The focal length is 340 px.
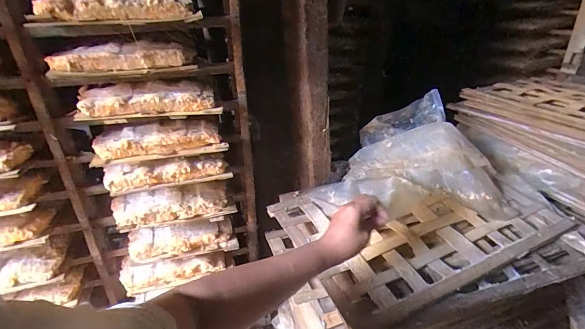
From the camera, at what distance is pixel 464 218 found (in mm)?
697

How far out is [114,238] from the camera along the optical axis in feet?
2.407

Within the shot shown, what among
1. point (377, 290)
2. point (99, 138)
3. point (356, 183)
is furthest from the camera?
point (356, 183)

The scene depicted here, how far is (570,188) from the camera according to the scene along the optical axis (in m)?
0.770

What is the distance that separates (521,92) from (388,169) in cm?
53.7

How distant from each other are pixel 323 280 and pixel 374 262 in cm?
10.1

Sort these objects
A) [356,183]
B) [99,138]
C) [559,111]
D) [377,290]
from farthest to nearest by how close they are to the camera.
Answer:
[559,111], [356,183], [99,138], [377,290]

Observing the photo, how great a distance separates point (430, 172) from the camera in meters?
0.750

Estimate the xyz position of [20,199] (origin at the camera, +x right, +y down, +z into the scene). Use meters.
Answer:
(-0.461, 0.059, 0.576)

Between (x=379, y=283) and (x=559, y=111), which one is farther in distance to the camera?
(x=559, y=111)

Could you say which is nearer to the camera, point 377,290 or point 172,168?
point 377,290

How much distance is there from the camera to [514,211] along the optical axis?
71.5 centimetres

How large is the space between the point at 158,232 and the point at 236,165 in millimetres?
232

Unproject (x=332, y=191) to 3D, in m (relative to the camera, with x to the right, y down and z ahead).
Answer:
(0.084, 0.057, 0.717)

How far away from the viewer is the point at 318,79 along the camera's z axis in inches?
29.05

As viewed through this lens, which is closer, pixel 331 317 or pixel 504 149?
pixel 331 317

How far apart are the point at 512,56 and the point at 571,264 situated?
1.521 m

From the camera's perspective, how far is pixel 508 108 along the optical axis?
0.893m

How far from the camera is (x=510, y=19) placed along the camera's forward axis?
1.679m

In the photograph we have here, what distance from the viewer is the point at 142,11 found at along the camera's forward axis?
484mm

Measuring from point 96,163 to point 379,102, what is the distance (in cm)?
136.7

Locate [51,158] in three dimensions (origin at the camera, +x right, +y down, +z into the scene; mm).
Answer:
(-440, -12, 620)

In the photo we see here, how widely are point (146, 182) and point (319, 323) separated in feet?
1.371
